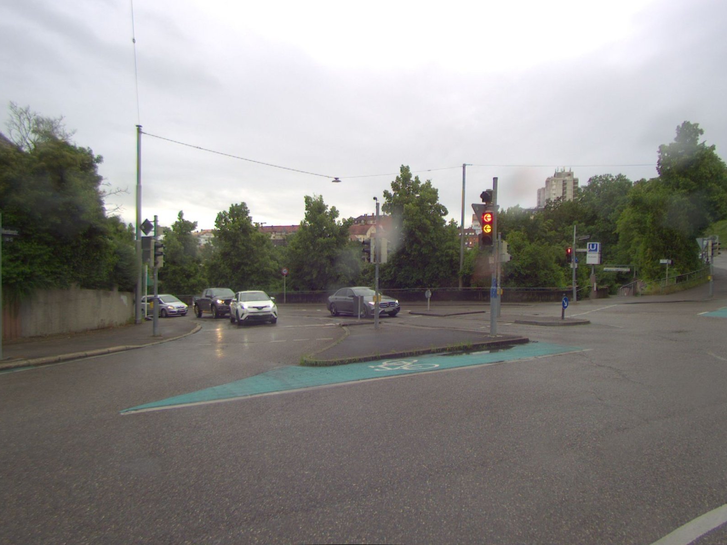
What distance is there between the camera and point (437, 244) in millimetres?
33721

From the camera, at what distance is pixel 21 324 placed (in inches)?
524

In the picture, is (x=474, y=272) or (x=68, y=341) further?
(x=474, y=272)

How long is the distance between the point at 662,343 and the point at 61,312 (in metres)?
17.5

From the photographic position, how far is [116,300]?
18.7 metres

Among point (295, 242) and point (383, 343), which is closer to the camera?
point (383, 343)

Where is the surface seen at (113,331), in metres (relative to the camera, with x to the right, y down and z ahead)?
(-8.47, 1.92, 14.97)

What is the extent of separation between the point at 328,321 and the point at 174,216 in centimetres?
3692

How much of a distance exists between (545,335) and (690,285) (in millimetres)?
23939

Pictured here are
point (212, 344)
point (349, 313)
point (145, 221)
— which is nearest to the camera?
point (212, 344)

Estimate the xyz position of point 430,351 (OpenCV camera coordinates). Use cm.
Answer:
(141, 161, 949)

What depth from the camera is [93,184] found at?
14771 millimetres

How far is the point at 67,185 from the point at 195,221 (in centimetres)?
3901

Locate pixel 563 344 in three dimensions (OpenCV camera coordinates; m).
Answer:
(4.58, 1.59, 10.35)

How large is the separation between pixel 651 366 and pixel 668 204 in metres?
29.6

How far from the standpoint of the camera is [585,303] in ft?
76.2

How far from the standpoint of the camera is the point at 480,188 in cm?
1150

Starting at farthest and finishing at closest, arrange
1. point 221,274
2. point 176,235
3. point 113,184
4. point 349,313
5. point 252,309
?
point 176,235
point 221,274
point 349,313
point 252,309
point 113,184

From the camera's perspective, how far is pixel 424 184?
36730mm

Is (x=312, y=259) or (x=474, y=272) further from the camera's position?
(x=312, y=259)

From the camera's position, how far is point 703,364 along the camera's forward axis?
7.92m

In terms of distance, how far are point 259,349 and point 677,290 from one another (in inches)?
1100

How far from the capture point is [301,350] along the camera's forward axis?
9.03 metres
